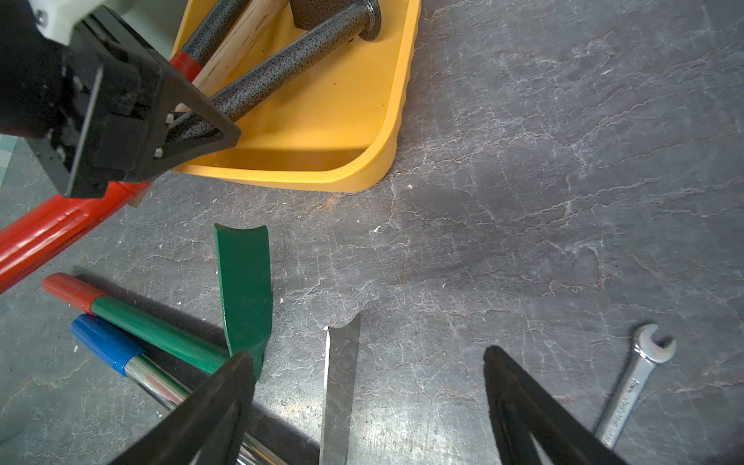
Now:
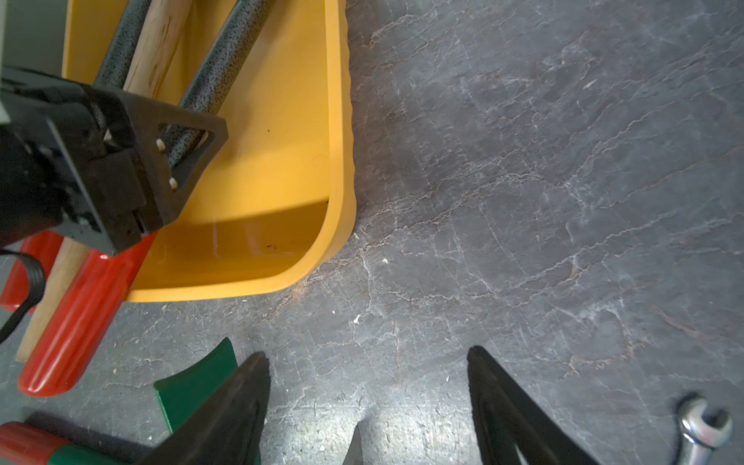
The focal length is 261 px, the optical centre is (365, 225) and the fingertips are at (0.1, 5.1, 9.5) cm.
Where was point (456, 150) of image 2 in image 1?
[486, 108]
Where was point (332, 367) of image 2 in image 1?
[348, 264]
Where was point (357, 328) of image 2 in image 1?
[375, 236]
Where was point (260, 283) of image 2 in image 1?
[304, 175]
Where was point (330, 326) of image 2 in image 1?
[352, 232]
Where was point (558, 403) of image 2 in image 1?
[533, 316]
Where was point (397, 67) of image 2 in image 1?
[450, 39]
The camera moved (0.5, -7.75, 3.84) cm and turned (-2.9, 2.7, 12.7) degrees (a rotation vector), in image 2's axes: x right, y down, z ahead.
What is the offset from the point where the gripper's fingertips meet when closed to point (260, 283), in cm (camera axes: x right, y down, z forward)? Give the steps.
Match in image 1: (304, 175)
Lens distortion: small, but non-square pixels can throw off triangulation
Depth ≈ 15.7 cm
Right of the camera ≈ -6.3 cm
Down from the camera ≈ 3.3 cm
Offset = (right, down, depth) − fingertips = (-6.3, 3.3, 15.7) − (0.1, 5.1, 9.5) = (-6.4, -1.8, 6.2) cm
Between the fingers? no
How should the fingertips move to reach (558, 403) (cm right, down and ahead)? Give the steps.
Match in image 1: (533, 316)
Lens distortion: small
Corrected for the turn = (533, 316) rotated by (2.9, -2.7, -12.7) degrees = (528, 263)
Parallax in y = 263 − 403 = -140 px
Pixels from centre = 263 − 225 = 38 px
Depth = (focal length × move down − pixels from centre × move ahead) ÷ parallax = (261 × (-7.75) − 38 × 3.84) ÷ (-140) = (-2022.75 − 145.92) ÷ (-140) = -2168.67 ÷ (-140) = 15.5 cm
Right of the camera ≈ 11.5 cm
Down from the camera ≈ 9.9 cm
Offset = (right, down, depth) − fingertips = (11.5, 9.9, 15.5) − (0.1, 5.1, 9.5) = (11.4, 4.8, 6.0) cm
Between the fingers? no
